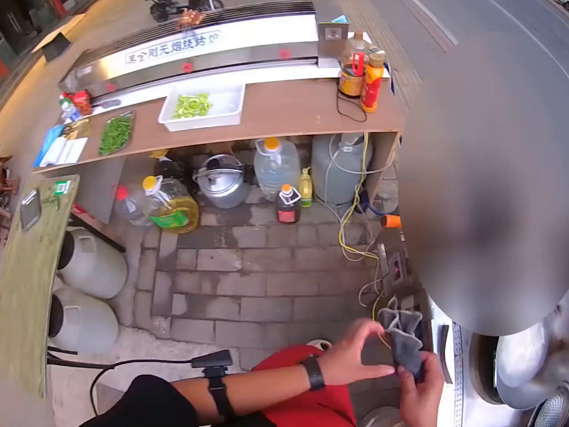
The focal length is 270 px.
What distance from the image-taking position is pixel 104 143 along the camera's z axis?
3.224 feet

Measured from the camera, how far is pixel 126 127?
99.4 centimetres

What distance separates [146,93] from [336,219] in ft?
4.152

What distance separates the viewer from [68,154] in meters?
0.993

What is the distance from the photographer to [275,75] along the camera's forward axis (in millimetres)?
1042

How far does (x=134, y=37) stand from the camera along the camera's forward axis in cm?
100.1

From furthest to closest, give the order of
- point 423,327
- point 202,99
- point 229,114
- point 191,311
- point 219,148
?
point 219,148
point 191,311
point 202,99
point 229,114
point 423,327

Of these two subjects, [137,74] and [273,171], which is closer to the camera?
[137,74]

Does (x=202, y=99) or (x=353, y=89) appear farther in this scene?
(x=202, y=99)

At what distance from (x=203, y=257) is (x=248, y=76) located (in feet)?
3.431

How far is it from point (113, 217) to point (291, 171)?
4.069 feet

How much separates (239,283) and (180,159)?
2.658ft

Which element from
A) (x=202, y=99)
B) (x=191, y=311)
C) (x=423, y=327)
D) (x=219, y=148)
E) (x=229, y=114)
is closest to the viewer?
(x=423, y=327)

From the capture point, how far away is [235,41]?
95.8 centimetres

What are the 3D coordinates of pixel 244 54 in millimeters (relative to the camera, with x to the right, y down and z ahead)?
(-166, -663, 995)

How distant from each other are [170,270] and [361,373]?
4.730 ft

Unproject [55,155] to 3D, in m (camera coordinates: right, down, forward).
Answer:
(-1.135, -0.264, 0.975)

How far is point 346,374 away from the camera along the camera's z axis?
382mm

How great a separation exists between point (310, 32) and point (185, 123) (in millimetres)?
640

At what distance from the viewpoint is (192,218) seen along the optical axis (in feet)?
5.315

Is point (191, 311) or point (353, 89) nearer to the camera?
point (353, 89)

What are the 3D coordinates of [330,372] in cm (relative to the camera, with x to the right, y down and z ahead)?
(7.5, 25.9, 38.5)

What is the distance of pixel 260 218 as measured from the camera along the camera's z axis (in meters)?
1.692
